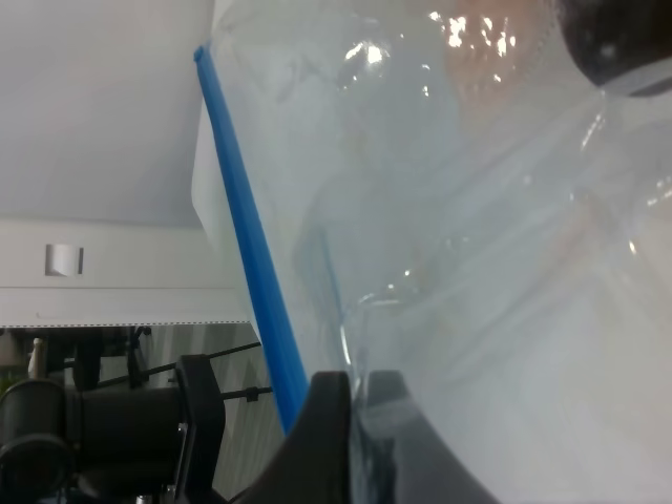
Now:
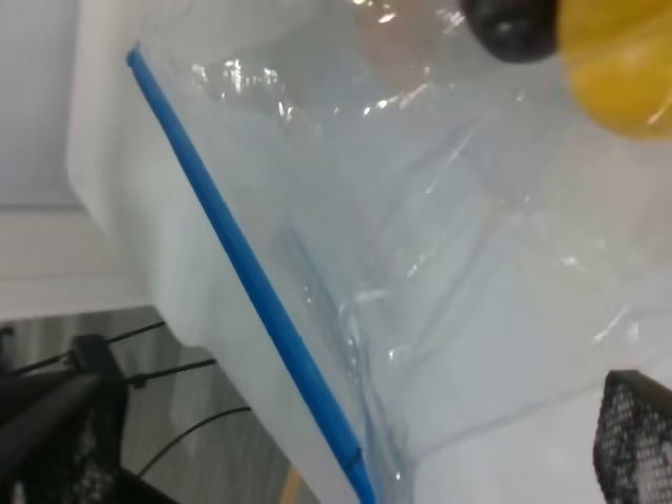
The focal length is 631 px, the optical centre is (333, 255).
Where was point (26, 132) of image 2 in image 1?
[158, 154]
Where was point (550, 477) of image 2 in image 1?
out of view
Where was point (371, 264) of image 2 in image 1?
[463, 320]
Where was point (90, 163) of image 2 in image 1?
[211, 186]
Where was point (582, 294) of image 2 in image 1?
out of view
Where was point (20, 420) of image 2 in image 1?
on the gripper
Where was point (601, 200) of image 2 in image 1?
out of view
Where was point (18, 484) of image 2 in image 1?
on the gripper
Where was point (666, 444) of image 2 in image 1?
on the gripper
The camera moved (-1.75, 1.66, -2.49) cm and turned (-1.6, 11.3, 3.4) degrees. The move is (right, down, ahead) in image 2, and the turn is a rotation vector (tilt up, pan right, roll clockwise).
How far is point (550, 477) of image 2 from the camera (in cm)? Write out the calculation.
In image 1: out of view, so can't triangulate
Estimated depth ~ 26.0 cm
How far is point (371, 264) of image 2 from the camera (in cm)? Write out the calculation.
In image 1: (463, 320)
Lens distortion: small
Corrected for the turn = (463, 320) rotated by (1.6, -11.3, -3.4) degrees = (340, 297)
Parallax in y = 297 - 264 = 33 px
Pixels from centre = 297 - 255 = 42 px
Depth = (focal length * move down - pixels from centre * move ahead) / parallax = (631 * 1.66 - 42 * (-2.49)) / 33 = (1047.46 - (-104.58)) / 33 = 1152.04 / 33 = 34.9 cm
